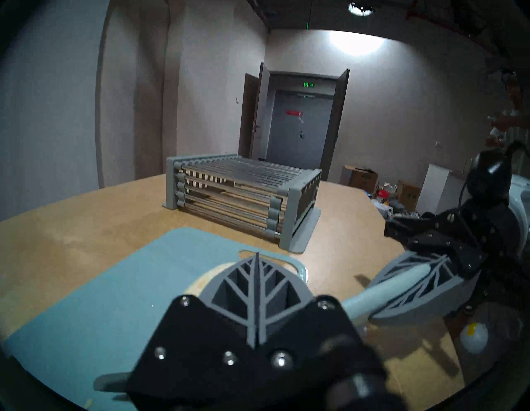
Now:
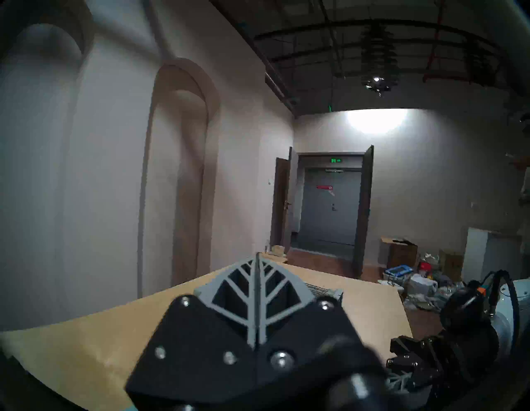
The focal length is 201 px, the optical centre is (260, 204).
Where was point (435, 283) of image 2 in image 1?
[390, 208]
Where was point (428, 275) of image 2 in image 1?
[384, 201]
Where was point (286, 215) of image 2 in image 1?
[254, 138]
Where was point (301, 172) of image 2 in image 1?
[271, 94]
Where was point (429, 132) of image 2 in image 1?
[406, 67]
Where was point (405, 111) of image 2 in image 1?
[384, 41]
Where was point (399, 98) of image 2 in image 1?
[380, 27]
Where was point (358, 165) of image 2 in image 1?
[330, 92]
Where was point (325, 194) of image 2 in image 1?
[294, 120]
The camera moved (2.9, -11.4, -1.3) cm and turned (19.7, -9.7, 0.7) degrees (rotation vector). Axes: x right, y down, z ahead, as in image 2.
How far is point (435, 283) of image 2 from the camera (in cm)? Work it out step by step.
Same point in image 1: (390, 208)
Lens distortion: too large to triangulate
Estimated depth ≈ 208.2 cm
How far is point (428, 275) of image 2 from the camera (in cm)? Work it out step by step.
Same point in image 1: (384, 201)
Lens distortion: too large to triangulate
Estimated depth ≈ 239.8 cm
